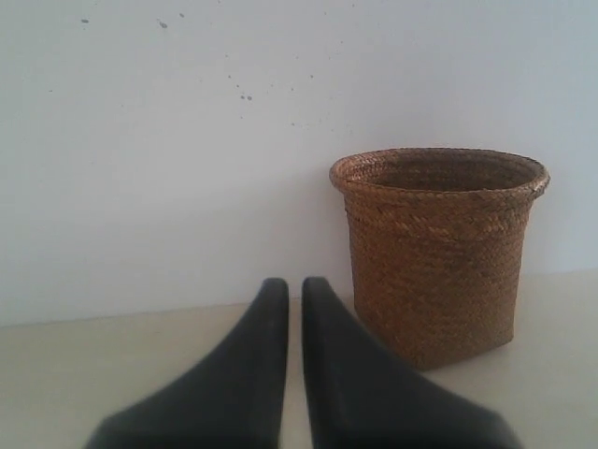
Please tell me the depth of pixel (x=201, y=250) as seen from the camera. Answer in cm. It's 68.6 cm away.
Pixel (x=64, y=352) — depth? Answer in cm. It's about 61.0 cm away.
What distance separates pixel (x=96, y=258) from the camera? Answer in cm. About 66.6 cm from the camera.
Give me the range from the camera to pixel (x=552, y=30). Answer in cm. The depth is 66.3 cm.
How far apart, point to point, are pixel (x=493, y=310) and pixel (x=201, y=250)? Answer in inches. ~15.9 in
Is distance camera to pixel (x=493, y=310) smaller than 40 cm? No
